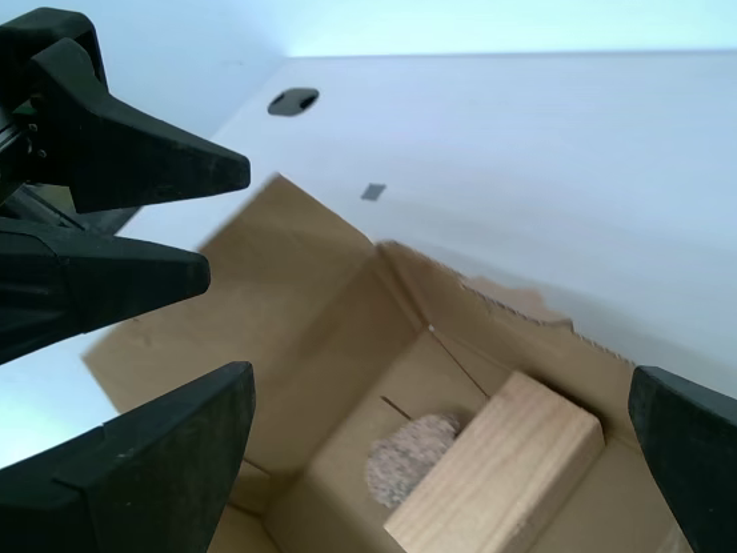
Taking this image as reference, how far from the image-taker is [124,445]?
71mm

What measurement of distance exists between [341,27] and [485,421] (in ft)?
1.996

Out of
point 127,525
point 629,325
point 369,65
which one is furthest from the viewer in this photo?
point 369,65

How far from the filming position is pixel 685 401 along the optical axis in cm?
8.6

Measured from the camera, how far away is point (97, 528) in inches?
2.45

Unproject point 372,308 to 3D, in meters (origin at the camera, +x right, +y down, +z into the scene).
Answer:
(0.003, 0.021, 0.347)

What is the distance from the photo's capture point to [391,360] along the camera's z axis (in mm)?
383

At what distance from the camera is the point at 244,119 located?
81.5 centimetres

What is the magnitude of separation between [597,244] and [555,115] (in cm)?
17.2

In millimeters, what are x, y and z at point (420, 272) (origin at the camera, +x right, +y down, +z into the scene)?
(33, -2, 323)

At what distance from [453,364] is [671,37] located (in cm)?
37.8

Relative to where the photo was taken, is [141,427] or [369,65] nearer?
[141,427]

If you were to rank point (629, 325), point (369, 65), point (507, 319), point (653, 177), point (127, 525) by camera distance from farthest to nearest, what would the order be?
point (369, 65), point (653, 177), point (629, 325), point (507, 319), point (127, 525)

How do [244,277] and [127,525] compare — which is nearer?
[127,525]

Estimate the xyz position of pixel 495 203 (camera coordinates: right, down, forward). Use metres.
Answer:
(0.113, -0.065, 0.462)

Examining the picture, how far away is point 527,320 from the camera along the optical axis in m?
0.258

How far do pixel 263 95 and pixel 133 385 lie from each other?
2.165ft

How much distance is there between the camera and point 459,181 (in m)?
0.500

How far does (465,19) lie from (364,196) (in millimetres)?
242

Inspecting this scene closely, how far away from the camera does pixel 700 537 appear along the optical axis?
82 mm

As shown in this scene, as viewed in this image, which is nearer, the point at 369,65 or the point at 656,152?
the point at 656,152

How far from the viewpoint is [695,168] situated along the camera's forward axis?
15.29 inches

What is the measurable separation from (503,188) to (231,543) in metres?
0.351
